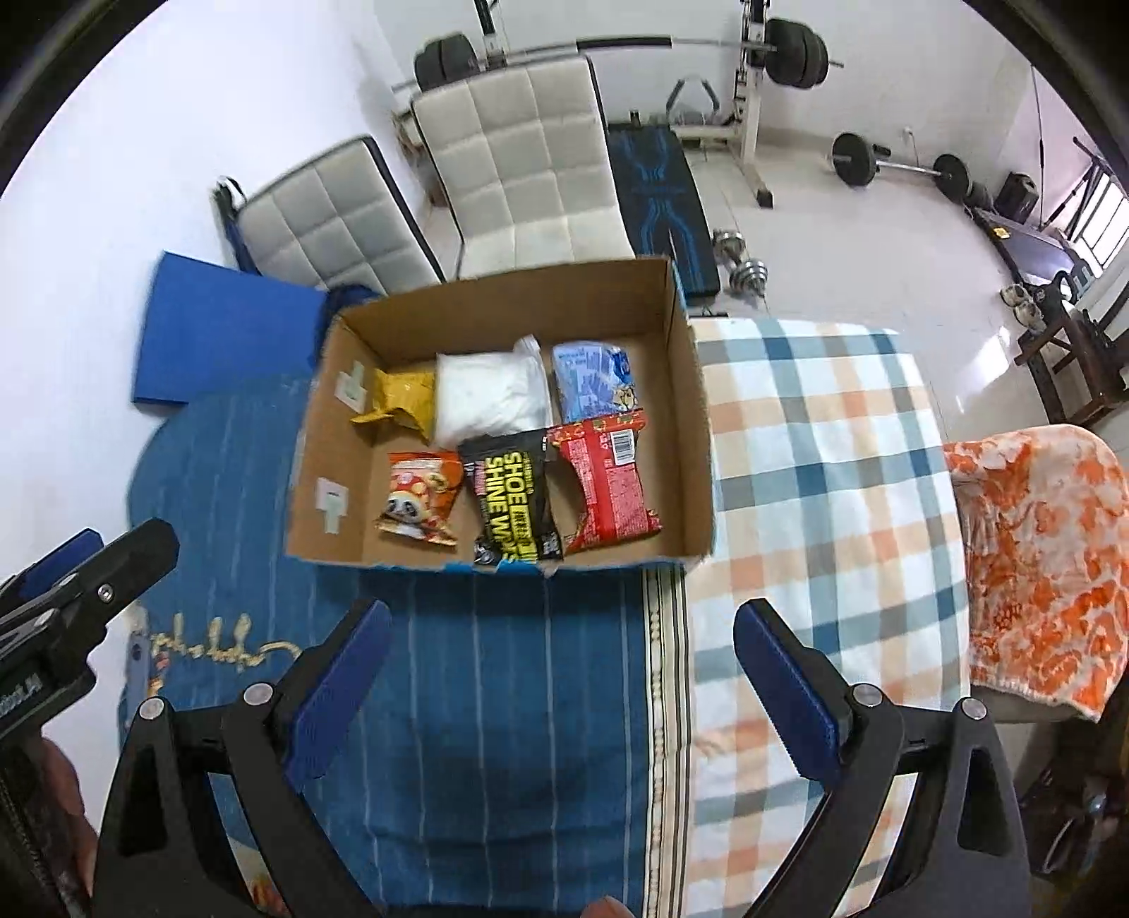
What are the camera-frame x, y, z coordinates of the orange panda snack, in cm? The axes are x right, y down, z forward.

(-13.4, 1.9, 38.8)

